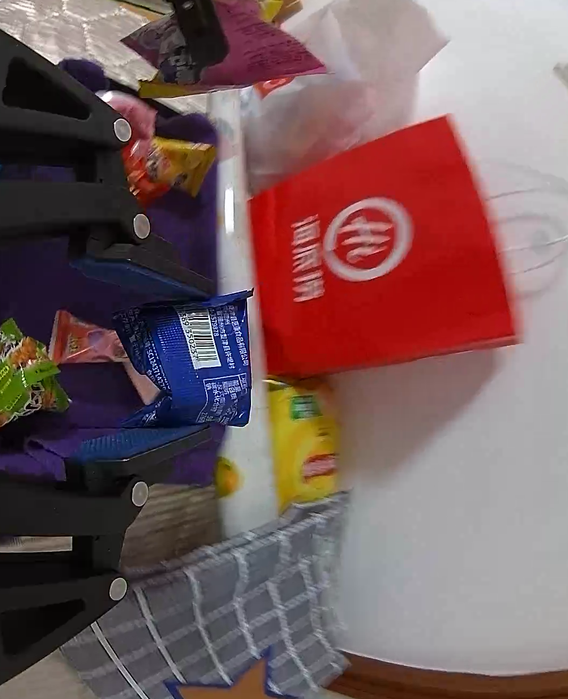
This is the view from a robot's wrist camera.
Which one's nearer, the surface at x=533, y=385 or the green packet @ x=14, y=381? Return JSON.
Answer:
{"answer": "green packet @ x=14, y=381"}
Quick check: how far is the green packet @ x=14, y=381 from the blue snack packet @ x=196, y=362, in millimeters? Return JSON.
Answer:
{"answer_mm": 106}
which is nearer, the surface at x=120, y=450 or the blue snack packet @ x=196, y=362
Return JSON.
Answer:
{"answer": "surface at x=120, y=450"}
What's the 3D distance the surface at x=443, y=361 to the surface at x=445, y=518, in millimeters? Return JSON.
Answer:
{"answer_mm": 180}
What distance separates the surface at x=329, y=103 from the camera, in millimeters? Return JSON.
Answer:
{"answer_mm": 303}
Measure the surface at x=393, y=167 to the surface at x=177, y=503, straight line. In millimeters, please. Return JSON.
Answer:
{"answer_mm": 366}
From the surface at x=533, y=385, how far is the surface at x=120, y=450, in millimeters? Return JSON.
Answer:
{"answer_mm": 351}
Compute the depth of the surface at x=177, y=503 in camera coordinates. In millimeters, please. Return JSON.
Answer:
{"answer_mm": 259}
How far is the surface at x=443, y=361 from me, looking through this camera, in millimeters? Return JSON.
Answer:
{"answer_mm": 332}
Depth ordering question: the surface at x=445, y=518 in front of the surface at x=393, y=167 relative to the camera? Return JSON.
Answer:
{"answer": false}
